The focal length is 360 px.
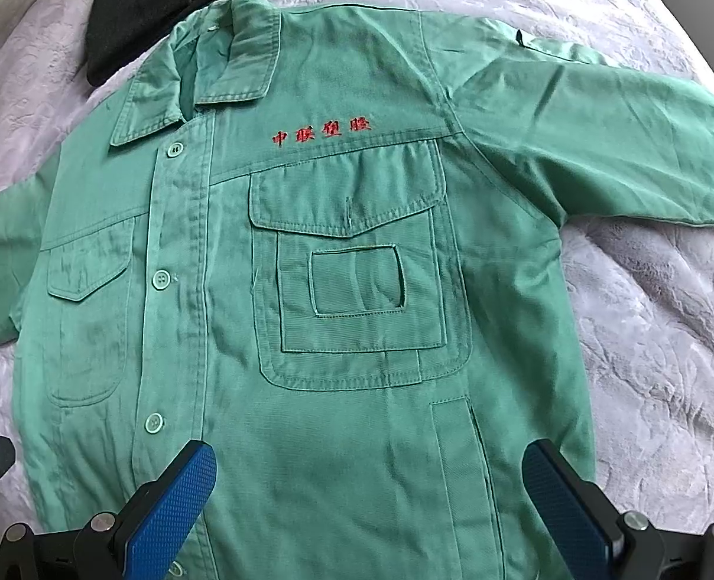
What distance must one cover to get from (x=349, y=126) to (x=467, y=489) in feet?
0.91

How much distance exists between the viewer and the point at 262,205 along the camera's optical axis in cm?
27.3

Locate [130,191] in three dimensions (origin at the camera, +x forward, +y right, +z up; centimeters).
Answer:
(30.5, -22.5, 10.6)

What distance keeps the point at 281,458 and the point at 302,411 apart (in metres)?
0.04

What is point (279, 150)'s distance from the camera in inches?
10.92

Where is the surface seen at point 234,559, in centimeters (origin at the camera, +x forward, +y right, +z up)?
(20.2, -9.4, -19.3)

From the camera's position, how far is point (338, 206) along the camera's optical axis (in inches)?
10.35

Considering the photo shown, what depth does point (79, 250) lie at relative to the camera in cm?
30.4

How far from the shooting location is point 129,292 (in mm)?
285

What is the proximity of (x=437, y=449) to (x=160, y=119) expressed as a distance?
38.8cm

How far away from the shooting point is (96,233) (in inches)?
11.98

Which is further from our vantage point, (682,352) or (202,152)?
(202,152)

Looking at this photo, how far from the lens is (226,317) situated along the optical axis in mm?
260

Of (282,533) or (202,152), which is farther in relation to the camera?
(202,152)

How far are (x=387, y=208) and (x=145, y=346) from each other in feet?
0.72

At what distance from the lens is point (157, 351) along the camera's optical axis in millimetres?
256

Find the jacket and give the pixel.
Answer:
(330, 304)
